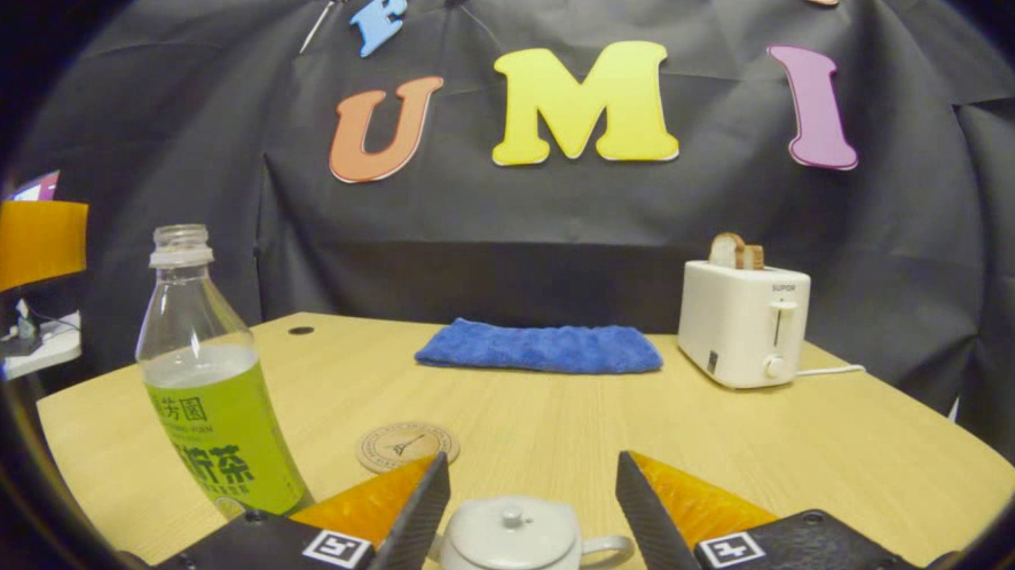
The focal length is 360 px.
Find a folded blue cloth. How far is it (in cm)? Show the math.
Position in the image: (540, 347)
Edge pixels: (428, 342), (658, 353)
Apparent span = sqrt((658 - 428)**2 + (353 - 342)**2) = 230 px
Physical span ~ 34.8 cm
Distance = focal length * physical span / apparent span = 360 * 34.8 / 230 = 54.5 cm
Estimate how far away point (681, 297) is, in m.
0.61
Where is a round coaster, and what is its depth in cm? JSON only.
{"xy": [407, 445], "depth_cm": 27.5}
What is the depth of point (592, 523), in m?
0.19
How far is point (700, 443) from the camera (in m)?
0.28
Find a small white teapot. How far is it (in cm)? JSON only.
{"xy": [513, 549], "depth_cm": 10.2}
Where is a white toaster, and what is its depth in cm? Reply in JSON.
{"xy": [744, 321], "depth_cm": 37.5}
